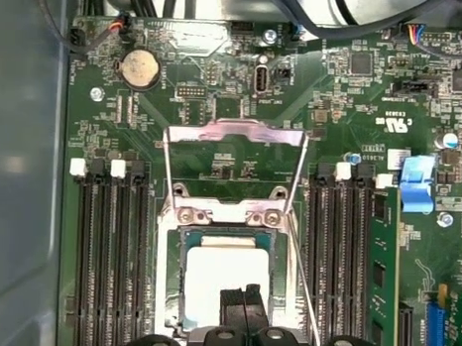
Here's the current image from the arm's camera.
Q1. In a Cartesian frame with y pointing up over the image, would subtracting the y of the chip at column 361, row 60 from the y of the blue connector at column 415, row 179 give a positive or negative number?
A: negative
B: positive
A1. A

Q2. Tearing strips off a print of this image starting at its top, which of the blue connector at column 415, row 179 or the chip at column 361, row 60 is torn away first?
A: the chip
B: the blue connector
A2. A

Q3. If the right half of the photo were blacked out, could you still see the chip at column 361, row 60?
A: yes
B: no
A3. B

